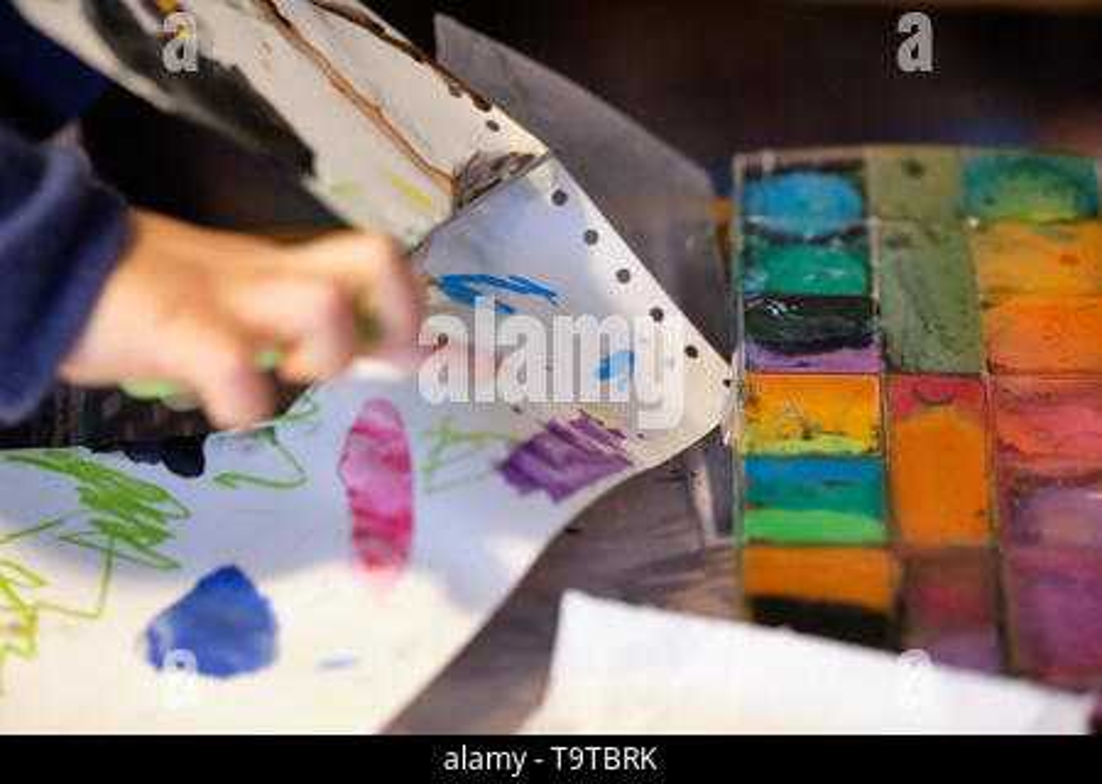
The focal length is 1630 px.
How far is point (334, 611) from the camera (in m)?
0.34
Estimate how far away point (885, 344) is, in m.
0.37
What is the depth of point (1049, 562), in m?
0.34
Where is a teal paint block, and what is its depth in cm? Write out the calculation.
Position in the image: (814, 501)
Endpoints: (743, 501), (882, 503)
Span in pixels = √((882 − 743)² + (503 − 501)²) = 139 px
Physical span ≈ 3.0 cm
Depth = focal length × physical span / span in pixels = 1630 × 3.0 / 139 = 35.2 cm
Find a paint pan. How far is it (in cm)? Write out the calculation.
Position in the image: (939, 459)
Endpoints: (931, 376), (946, 542)
Span in pixels = √((946 − 931)² + (542 − 376)²) = 167 px
Physical span ≈ 3.6 cm
Depth = focal length × physical span / span in pixels = 1630 × 3.6 / 167 = 35.1 cm
